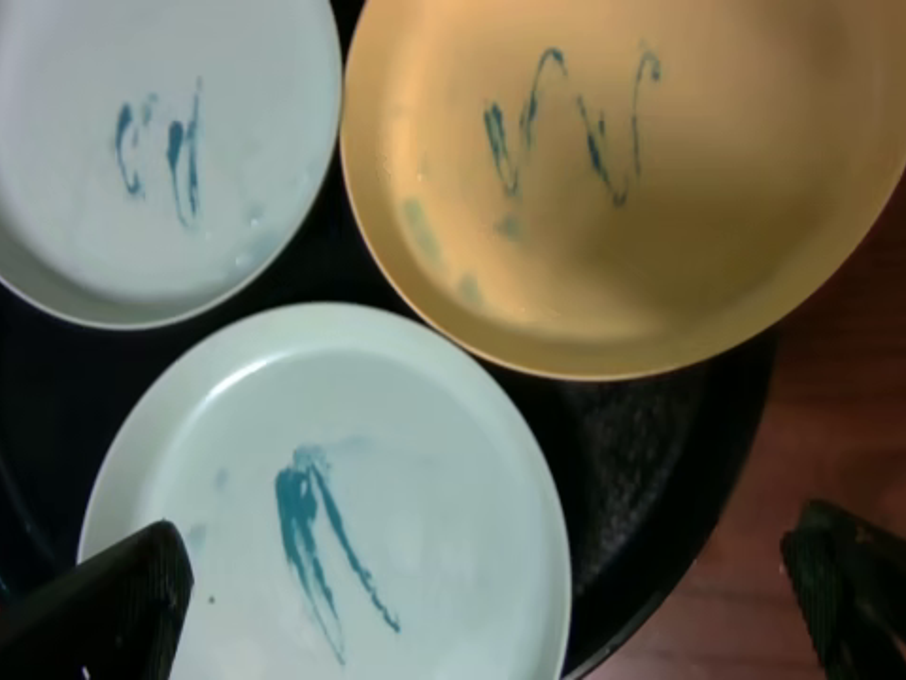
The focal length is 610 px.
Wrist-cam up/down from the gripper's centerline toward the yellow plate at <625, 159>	up
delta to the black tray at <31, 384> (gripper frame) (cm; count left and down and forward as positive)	20.1, 6.3, 16.9
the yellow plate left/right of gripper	right
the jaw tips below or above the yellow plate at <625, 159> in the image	below
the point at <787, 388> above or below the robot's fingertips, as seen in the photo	above
